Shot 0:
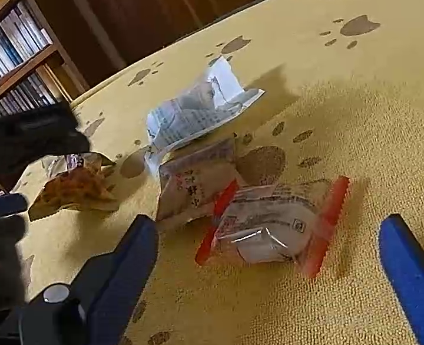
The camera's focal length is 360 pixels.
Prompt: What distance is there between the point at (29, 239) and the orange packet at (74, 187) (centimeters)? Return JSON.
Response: {"result_cm": 11.6}

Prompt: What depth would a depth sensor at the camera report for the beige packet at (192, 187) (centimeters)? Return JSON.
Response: {"result_cm": 23.5}

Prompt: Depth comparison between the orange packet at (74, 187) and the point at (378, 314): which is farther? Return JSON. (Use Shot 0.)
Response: {"result": "orange packet at (74, 187)"}

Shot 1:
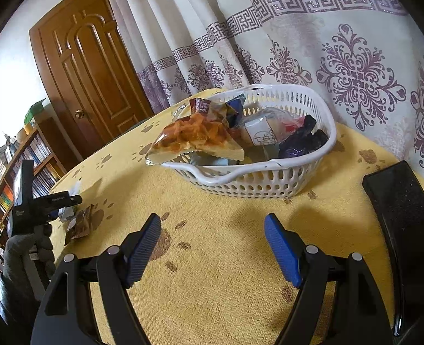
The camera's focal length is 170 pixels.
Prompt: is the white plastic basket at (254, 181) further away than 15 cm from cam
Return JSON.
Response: {"result": false}

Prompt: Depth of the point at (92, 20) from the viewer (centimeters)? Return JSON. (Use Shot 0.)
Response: {"result_cm": 134.2}

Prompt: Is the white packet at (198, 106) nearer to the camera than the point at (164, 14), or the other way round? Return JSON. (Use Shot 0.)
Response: {"result": "white packet at (198, 106)"}

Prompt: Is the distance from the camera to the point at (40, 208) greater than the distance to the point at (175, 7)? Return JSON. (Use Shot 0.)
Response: {"result": false}

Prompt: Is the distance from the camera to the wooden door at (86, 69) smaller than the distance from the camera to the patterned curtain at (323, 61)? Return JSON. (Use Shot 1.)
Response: {"result": false}

